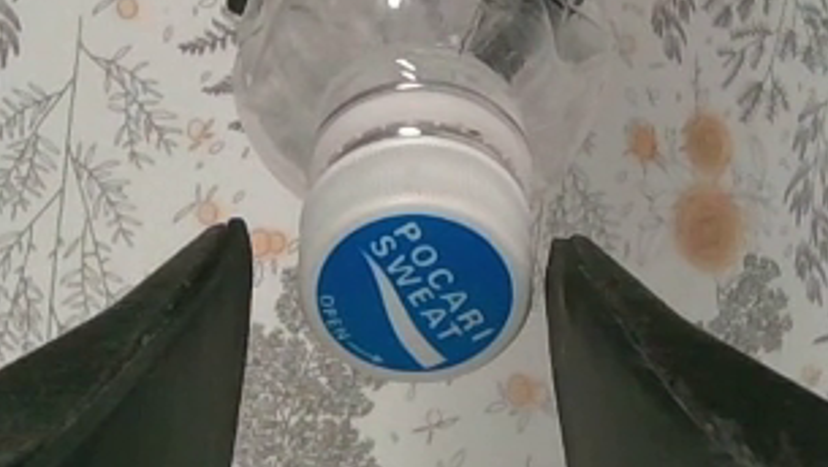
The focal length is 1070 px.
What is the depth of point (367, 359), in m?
0.136
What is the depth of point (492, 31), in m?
0.161
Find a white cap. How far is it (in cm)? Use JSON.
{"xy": [419, 218], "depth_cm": 12.7}
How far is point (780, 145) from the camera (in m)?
0.546
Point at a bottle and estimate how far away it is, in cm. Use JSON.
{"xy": [424, 31], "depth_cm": 15.6}
